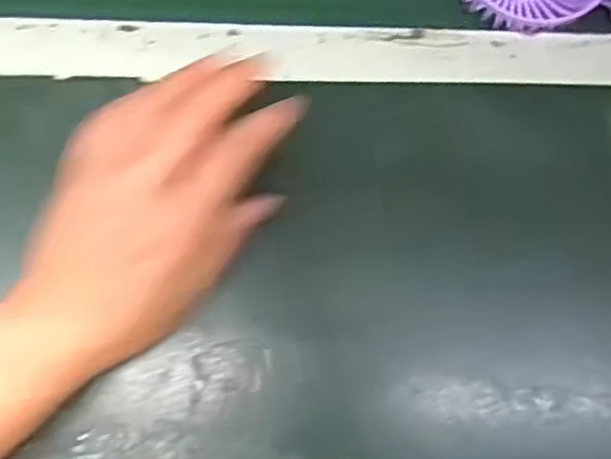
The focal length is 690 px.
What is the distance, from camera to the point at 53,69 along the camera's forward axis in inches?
14.85

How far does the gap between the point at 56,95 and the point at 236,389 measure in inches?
7.46

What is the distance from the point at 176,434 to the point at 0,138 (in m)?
0.188

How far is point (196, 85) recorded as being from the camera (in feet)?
1.043

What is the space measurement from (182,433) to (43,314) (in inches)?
3.89

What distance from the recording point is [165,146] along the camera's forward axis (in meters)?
0.305

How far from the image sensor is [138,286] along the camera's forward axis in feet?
1.014

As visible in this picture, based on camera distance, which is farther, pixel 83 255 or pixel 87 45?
pixel 87 45

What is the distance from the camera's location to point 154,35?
15.65 inches

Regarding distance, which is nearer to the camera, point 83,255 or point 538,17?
point 83,255

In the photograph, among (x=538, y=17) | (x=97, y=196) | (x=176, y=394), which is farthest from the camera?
(x=538, y=17)

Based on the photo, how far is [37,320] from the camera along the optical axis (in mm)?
306

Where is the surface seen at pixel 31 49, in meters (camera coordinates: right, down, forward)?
(-0.159, -0.104, 0.381)

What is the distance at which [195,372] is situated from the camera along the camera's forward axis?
0.361 metres

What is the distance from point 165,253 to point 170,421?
0.098m

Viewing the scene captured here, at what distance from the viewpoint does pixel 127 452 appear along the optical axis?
0.351m

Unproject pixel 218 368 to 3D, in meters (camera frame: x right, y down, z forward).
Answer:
(-0.045, 0.071, 0.363)

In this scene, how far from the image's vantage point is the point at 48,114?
1.237 feet

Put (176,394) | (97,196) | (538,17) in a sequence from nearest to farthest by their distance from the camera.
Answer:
(97,196) < (176,394) < (538,17)

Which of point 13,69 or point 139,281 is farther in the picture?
point 13,69

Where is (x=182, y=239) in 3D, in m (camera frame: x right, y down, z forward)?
(-0.056, 0.004, 0.311)

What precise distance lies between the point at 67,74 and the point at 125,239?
5.16 inches

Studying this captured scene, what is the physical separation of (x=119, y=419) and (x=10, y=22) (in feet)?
0.775
